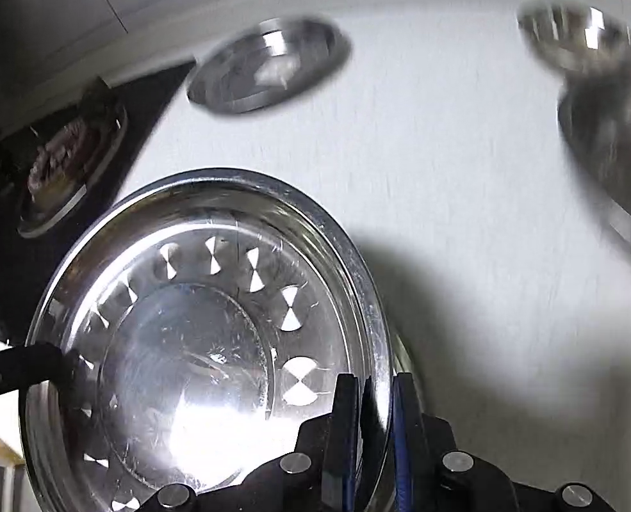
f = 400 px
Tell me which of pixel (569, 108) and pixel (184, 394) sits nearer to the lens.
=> pixel (184, 394)
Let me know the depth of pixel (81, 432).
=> 16.1 centimetres
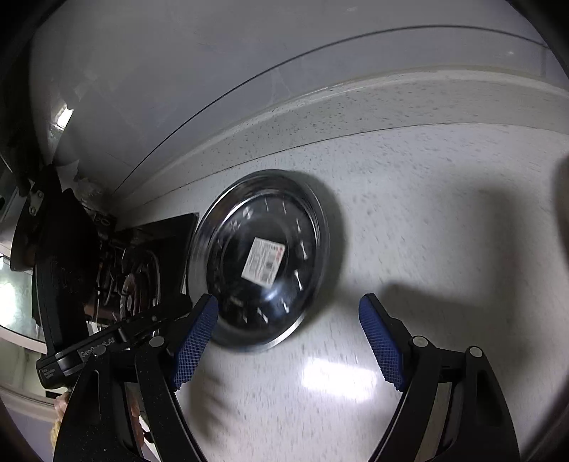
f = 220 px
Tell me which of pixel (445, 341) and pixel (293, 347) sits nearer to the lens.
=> pixel (445, 341)
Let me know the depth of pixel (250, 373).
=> 15.6 centimetres
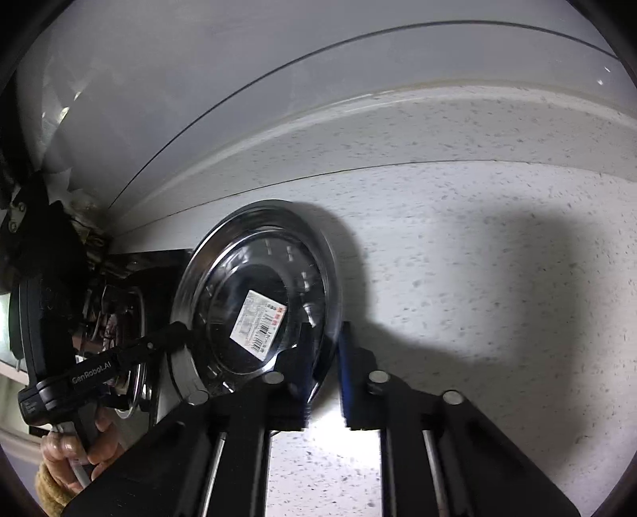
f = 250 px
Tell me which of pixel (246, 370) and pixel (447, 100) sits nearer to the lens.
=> pixel (447, 100)
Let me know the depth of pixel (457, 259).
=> 11.4 centimetres
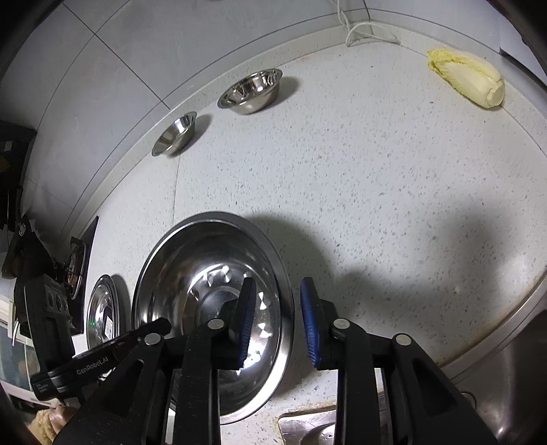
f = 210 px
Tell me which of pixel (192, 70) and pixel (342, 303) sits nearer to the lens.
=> pixel (342, 303)
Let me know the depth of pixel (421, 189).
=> 15.4 centimetres
